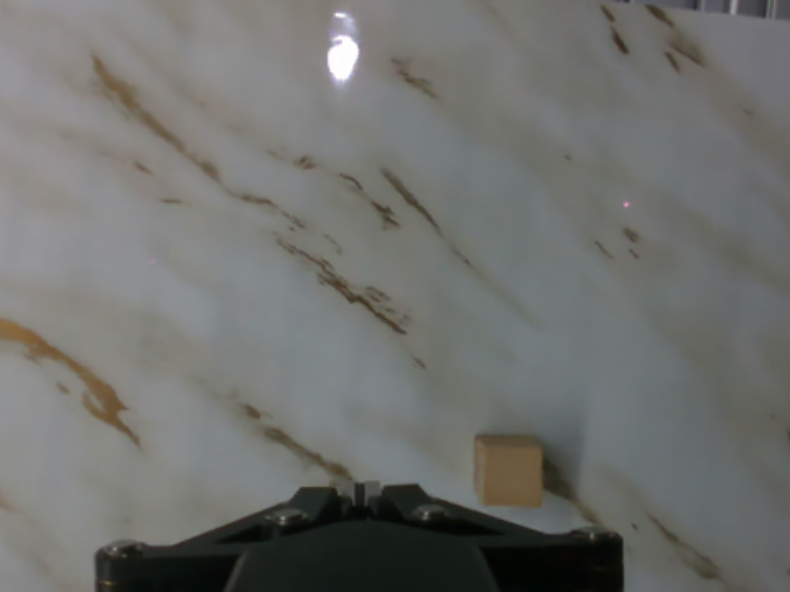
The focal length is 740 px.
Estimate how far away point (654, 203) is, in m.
0.407
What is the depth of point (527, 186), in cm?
40.7
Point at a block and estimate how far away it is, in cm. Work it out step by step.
Pixel: (509, 454)
Endpoints: (507, 505), (510, 436)
Size in the image = sqrt((510 - 507)**2 + (505 - 436)**2) = 69 px
Real size ~ 3.4 cm
Depth = focal length * real size / size in the image = 740 * 3.4 / 69 = 36.5 cm
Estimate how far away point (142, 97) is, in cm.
40.8
